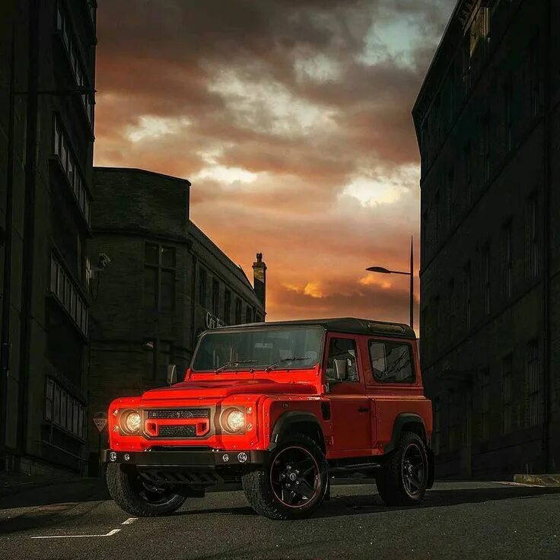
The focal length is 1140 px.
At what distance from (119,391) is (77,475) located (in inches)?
436

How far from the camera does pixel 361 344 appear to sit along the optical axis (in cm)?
1411

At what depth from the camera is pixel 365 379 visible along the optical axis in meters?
14.0

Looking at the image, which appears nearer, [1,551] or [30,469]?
[1,551]

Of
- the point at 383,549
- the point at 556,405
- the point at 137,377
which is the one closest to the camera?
the point at 383,549

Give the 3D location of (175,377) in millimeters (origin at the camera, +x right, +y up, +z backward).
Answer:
(-1274, -1181, -13867)

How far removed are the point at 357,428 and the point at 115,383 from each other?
38243 millimetres

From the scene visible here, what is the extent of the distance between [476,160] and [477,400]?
8643 mm

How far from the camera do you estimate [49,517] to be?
13.6 m

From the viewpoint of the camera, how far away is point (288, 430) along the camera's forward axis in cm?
1229

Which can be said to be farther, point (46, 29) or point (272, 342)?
point (46, 29)

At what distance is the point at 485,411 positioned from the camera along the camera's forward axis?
3822 cm

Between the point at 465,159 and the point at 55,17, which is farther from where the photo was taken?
the point at 465,159

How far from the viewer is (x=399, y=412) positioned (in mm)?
14383

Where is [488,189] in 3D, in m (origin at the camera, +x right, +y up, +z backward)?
(7.04, 3.07, -38.41)

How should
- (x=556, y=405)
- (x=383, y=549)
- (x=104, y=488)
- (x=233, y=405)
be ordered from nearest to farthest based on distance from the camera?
1. (x=383, y=549)
2. (x=233, y=405)
3. (x=104, y=488)
4. (x=556, y=405)

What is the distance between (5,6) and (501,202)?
16.4m

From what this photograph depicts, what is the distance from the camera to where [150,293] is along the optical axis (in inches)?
2103

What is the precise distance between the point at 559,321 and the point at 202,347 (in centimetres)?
1701

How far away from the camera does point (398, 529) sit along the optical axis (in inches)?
428

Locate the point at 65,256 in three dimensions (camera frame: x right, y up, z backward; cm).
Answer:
(-757, 82, -4012)

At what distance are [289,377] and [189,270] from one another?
42.3m

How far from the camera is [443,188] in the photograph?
157ft
